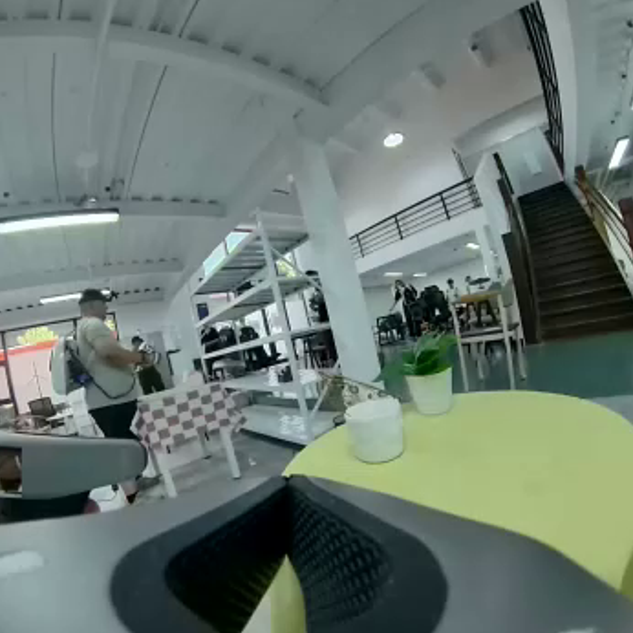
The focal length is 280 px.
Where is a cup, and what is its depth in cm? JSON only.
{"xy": [372, 429], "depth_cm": 42.5}
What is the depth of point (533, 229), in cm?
317.5
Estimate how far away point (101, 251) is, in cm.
358.1
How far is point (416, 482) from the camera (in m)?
0.353
